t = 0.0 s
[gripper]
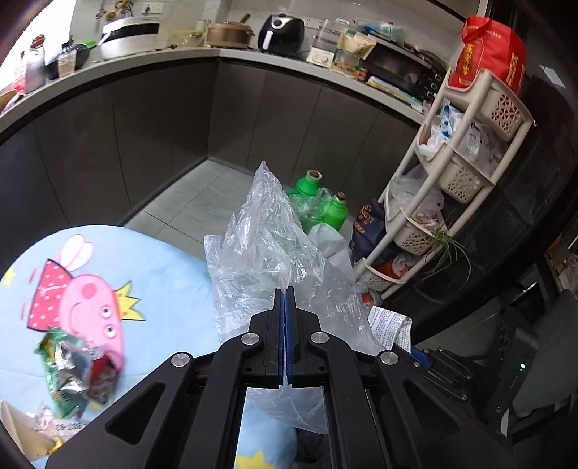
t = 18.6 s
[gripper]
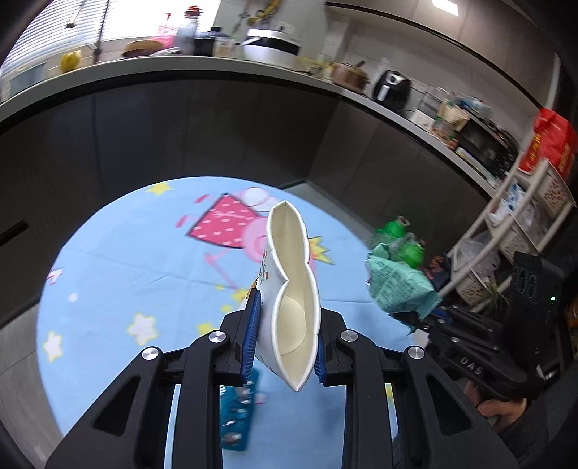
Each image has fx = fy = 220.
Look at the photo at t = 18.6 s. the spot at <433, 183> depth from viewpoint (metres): 1.057
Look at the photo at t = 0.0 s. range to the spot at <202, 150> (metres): 1.325
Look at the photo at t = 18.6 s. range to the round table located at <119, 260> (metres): 0.243
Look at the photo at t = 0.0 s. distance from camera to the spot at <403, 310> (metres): 0.844
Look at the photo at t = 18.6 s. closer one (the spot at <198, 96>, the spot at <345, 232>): spot at <345, 232>
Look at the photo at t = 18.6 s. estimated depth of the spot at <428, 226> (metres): 1.177
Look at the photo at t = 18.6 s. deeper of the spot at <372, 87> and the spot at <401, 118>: spot at <372, 87>
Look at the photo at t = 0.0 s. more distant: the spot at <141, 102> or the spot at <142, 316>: spot at <141, 102>
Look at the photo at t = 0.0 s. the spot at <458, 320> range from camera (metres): 0.525
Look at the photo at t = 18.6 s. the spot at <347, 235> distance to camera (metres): 0.422
